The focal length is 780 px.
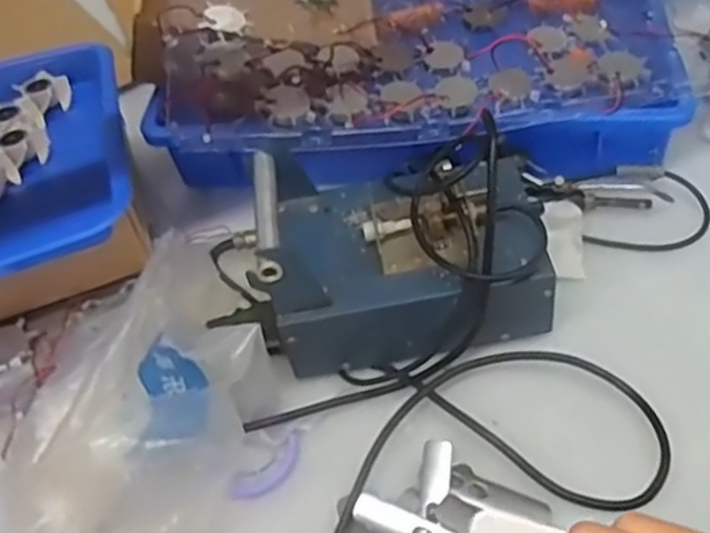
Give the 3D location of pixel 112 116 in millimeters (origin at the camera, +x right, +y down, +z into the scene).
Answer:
(-177, -112, 575)

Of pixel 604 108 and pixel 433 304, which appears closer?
pixel 433 304

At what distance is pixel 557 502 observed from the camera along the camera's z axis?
0.47 metres

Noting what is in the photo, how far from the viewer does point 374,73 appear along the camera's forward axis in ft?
1.91

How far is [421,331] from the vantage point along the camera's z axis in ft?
1.68

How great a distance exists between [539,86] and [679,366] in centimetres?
22.1

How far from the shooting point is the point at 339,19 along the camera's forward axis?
2.040 feet

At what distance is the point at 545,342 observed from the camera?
0.52m

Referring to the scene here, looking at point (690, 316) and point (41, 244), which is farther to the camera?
point (41, 244)

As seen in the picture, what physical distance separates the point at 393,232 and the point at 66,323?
0.26 meters

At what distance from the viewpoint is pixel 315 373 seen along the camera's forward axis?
1.757 ft

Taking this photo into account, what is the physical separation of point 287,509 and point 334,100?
276mm

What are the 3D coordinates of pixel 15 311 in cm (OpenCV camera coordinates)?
(-24.5, 2.9, 59.0)

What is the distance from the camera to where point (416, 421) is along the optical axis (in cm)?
50.5

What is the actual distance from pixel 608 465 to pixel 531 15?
363 mm

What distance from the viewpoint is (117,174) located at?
1.723ft

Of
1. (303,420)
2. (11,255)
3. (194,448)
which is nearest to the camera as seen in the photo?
(194,448)

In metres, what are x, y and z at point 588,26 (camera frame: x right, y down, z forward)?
(0.187, -0.193, 0.592)

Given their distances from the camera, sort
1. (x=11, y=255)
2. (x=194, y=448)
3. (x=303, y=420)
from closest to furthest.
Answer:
(x=194, y=448)
(x=303, y=420)
(x=11, y=255)

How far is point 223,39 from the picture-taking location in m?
0.58

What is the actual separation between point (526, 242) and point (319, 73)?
8.00 inches

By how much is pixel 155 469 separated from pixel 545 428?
23.3cm

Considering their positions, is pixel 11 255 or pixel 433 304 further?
pixel 11 255
